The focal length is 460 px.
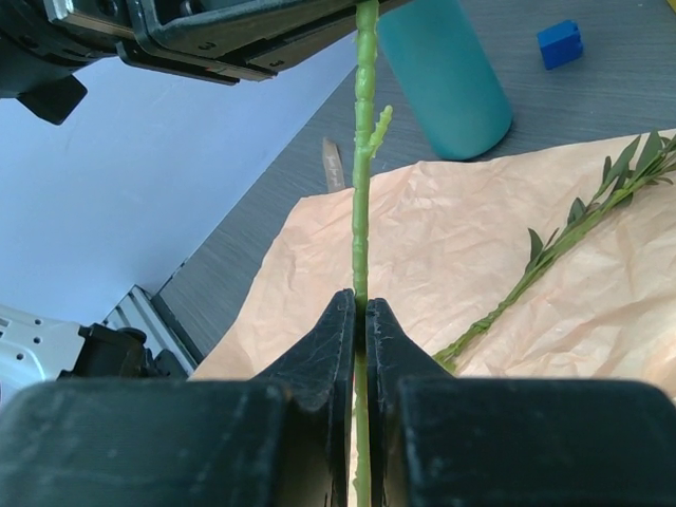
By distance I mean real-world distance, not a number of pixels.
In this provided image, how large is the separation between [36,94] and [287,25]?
160 mm

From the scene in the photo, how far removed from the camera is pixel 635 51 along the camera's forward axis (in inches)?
18.22

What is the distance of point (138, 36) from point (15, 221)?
0.673 m

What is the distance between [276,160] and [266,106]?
4.42 inches

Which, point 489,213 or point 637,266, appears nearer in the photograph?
point 637,266

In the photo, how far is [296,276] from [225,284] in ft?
0.445

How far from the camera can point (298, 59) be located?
161 millimetres

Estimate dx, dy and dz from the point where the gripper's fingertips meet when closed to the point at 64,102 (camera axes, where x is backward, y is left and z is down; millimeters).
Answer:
(-99, 150, -96)

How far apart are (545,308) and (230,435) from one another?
0.374 m

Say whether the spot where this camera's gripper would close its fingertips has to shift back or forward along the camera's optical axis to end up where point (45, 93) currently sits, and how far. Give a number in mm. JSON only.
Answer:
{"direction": "forward", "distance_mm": 80}

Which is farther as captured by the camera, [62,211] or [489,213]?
[62,211]

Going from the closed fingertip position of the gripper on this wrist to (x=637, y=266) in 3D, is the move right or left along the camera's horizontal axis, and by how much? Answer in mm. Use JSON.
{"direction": "right", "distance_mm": 219}

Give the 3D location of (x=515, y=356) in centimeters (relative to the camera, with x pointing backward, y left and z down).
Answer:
(-35.4, -14.2, 8.2)

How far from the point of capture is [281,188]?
2.321 feet

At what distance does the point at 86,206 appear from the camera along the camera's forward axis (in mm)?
716

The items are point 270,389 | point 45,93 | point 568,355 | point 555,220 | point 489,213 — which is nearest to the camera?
point 270,389

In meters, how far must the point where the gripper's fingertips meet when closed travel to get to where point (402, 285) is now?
0.317

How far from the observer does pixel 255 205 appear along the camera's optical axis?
28.49 inches

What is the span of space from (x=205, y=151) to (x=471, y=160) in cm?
46.5

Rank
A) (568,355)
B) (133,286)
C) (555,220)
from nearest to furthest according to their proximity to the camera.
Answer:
(568,355), (555,220), (133,286)

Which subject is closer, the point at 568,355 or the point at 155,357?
the point at 568,355

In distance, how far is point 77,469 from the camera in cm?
3.2

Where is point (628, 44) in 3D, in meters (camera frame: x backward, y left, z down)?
(-0.473, -0.318, -0.228)

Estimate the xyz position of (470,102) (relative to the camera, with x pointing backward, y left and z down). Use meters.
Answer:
(-0.456, -0.135, -0.153)

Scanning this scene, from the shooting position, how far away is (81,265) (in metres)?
0.742

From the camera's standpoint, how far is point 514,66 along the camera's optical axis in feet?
1.837

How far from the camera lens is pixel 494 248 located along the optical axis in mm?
425
